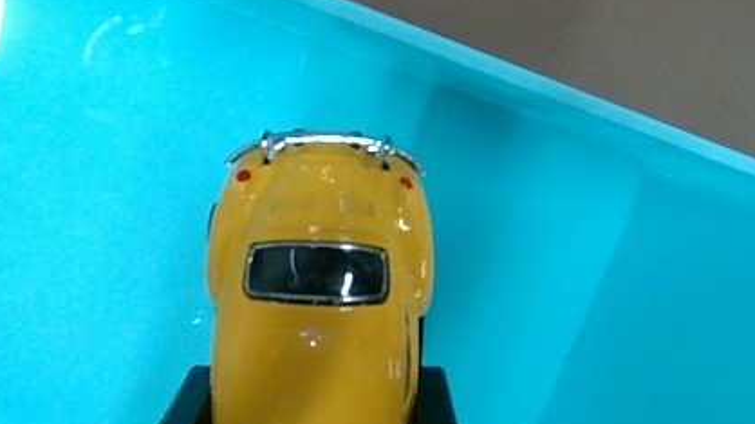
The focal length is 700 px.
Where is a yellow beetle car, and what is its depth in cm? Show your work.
Location: (320, 267)
Edge pixels: (213, 348), (417, 352)
Size in the image = sqrt((417 - 213)^2 + (352 - 348)^2) = 204 px
Physical size ≈ 4.0 cm
Depth = focal length * physical size / size in the image = 700 * 4.0 / 204 = 13.7 cm
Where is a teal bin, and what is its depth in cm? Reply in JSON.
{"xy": [22, 71], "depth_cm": 21.7}
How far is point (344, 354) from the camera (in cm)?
13.0
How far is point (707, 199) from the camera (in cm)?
24.8
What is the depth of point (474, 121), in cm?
25.3
